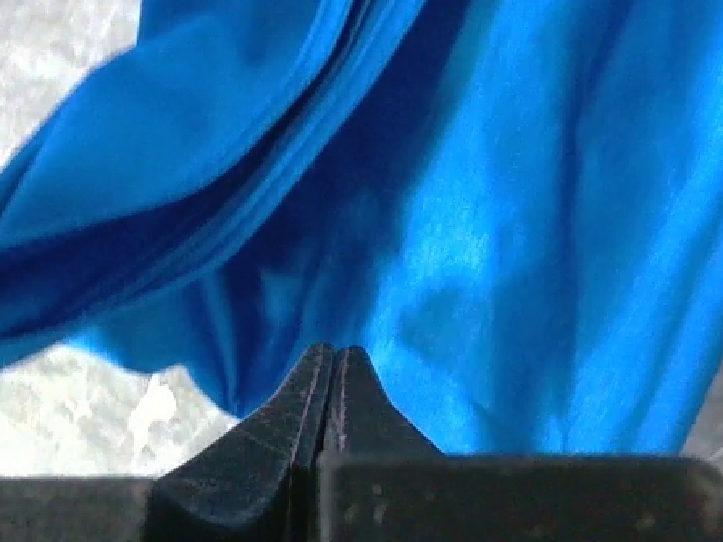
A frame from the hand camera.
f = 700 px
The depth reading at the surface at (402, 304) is 16.7cm.
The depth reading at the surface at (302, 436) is 9.2cm.
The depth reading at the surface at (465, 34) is 14.7cm.
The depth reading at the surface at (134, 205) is 15.8cm.
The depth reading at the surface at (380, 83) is 15.7cm.
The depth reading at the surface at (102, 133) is 17.1cm.
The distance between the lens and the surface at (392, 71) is 15.6cm.
